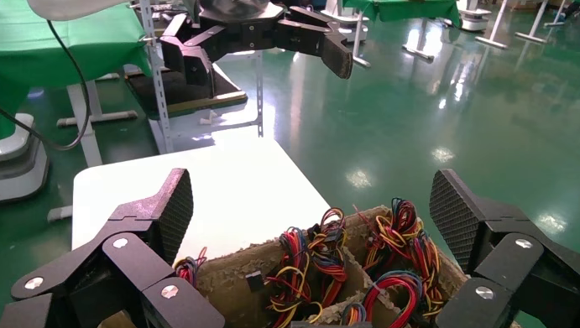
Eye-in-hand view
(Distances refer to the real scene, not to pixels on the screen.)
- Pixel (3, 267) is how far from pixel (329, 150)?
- About 164.3 centimetres.
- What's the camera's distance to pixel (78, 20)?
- About 136.4 centimetres.
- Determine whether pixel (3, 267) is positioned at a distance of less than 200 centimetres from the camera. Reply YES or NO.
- YES.
